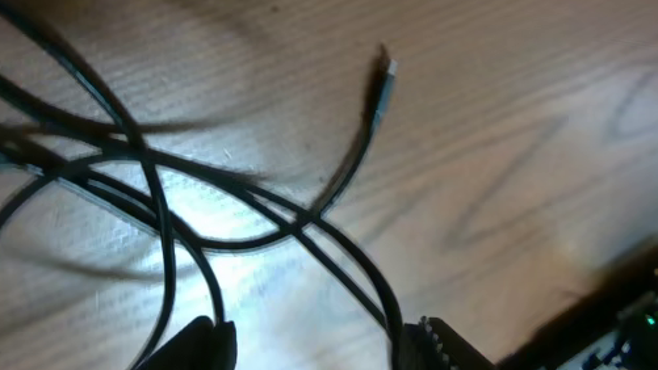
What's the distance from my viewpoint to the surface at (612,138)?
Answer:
30.1 centimeters, roughly.
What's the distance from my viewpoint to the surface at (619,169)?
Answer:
32.0 centimeters, roughly.
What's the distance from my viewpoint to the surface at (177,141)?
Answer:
17.1 centimeters, roughly.
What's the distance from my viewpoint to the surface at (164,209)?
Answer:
17.5 centimeters, roughly.
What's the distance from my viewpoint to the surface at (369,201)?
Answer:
22.7 centimeters, roughly.
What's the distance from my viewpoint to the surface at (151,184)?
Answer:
17.0 centimeters, roughly.
